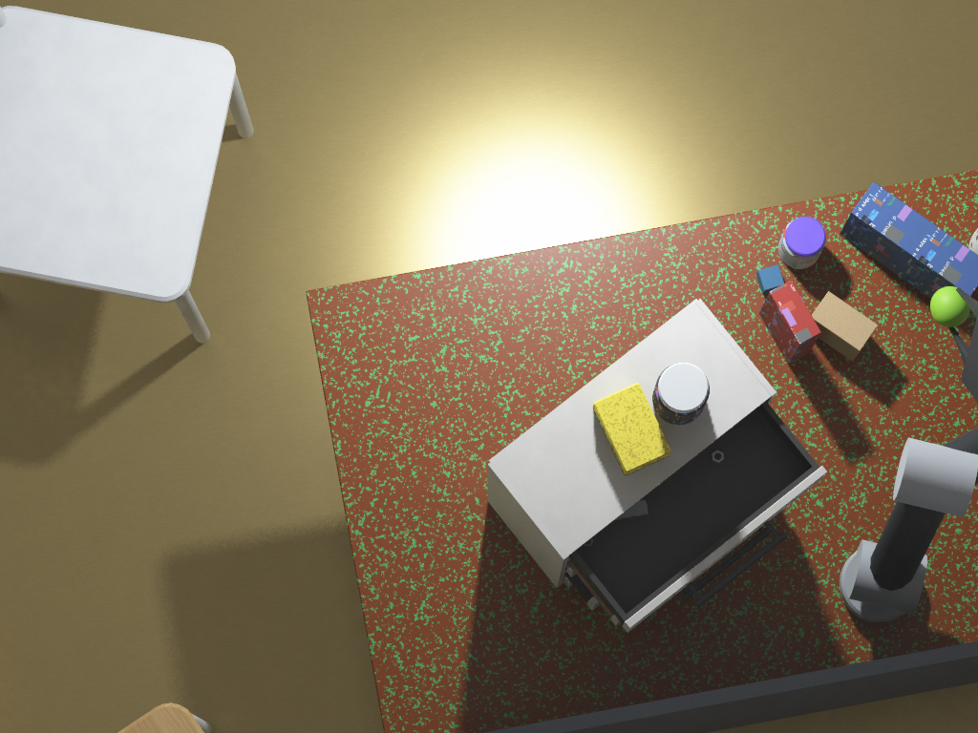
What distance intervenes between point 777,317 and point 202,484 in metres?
1.224

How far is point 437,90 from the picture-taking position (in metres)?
5.453

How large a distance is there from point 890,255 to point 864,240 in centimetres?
5.0

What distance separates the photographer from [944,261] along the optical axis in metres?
4.593

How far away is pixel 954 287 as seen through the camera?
14.878ft

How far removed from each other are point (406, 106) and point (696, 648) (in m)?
1.290

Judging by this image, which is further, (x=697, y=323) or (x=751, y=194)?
(x=751, y=194)

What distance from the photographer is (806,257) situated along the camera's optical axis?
183.79 inches

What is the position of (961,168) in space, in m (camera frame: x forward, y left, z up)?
(5.429, -0.845, 0.355)

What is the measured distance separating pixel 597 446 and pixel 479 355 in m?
0.494

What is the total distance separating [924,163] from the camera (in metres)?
5.431

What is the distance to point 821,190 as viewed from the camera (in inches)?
213.48

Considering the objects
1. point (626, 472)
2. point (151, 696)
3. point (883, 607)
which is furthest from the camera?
point (151, 696)

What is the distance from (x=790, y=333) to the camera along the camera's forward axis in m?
4.574

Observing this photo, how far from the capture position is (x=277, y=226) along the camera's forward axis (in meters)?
5.411

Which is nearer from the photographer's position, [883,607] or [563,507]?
[563,507]

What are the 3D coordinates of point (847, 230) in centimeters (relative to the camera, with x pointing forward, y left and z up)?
(470.9, -55.7, 21.1)
